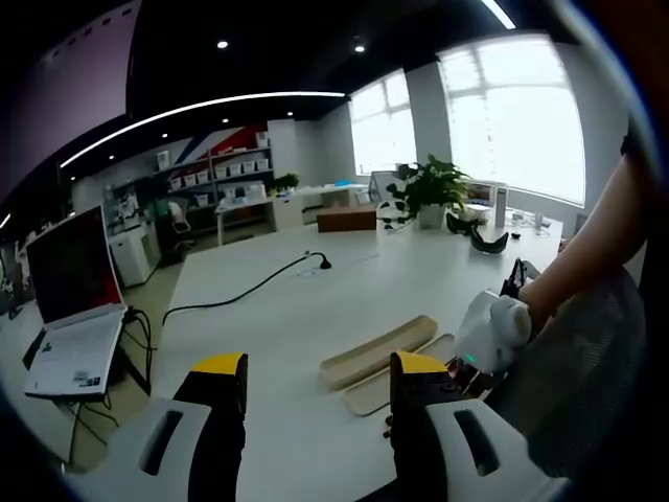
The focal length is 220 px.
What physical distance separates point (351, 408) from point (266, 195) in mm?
3592

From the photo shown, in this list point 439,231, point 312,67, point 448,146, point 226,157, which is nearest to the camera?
point 439,231

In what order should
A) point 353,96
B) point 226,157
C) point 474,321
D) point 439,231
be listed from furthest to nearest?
point 226,157 → point 353,96 → point 439,231 → point 474,321

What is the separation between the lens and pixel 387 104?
3454mm

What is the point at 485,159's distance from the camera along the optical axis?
2.121m

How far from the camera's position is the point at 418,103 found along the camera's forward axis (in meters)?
2.679

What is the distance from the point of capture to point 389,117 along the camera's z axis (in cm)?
354.0

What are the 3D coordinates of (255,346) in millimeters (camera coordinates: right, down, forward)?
(-150, 191, 412)

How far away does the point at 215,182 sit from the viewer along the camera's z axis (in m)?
5.030

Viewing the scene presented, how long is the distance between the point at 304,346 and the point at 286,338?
0.047 m

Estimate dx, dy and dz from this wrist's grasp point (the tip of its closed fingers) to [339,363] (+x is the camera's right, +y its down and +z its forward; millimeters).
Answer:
(21, 137, 223)

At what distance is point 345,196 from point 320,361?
11.172 ft

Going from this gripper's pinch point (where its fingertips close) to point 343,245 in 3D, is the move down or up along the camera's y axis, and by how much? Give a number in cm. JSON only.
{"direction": "up", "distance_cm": 8.8}

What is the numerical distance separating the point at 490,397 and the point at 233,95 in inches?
218.18

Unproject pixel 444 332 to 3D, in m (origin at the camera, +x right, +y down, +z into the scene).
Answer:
(0.239, 0.159, 0.388)

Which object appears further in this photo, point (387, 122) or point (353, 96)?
point (353, 96)

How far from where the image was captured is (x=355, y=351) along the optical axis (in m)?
0.359

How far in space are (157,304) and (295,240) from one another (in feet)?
7.733

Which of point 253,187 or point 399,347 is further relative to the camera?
point 253,187

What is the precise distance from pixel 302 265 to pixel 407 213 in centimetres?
58.6

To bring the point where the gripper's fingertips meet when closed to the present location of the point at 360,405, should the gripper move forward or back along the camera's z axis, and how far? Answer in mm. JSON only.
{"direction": "forward", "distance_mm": 147}

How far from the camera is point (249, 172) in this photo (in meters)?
5.239

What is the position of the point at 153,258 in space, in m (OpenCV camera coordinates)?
(-3.334, 0.089, 3.241)

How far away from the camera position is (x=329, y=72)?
132.29 inches

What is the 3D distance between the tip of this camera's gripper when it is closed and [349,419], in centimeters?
22.6

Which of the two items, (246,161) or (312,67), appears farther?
(246,161)

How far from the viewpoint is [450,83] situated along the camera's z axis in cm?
207.5
